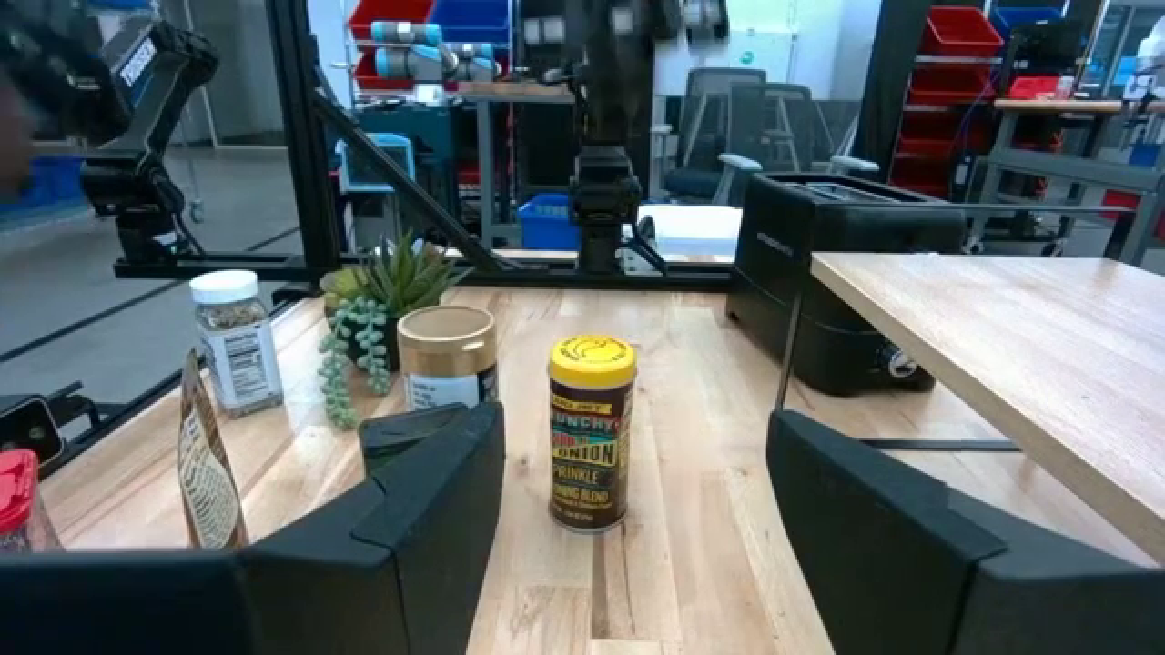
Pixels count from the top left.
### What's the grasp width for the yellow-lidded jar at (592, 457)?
Just about 4.4 cm.

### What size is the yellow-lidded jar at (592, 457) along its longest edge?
11.3 cm or so.

